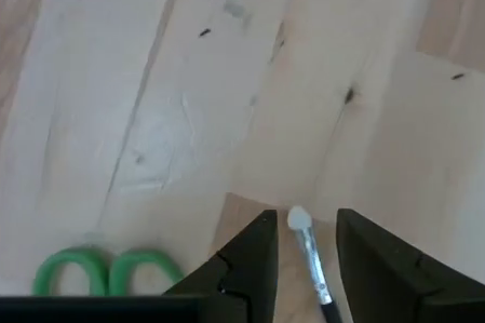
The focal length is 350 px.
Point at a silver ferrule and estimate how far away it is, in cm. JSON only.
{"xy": [305, 233], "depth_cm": 13.7}
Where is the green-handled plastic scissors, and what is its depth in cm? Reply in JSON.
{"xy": [108, 281], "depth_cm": 13.3}
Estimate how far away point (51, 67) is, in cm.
13.1
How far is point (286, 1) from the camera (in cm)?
13.4
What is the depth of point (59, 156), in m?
0.13
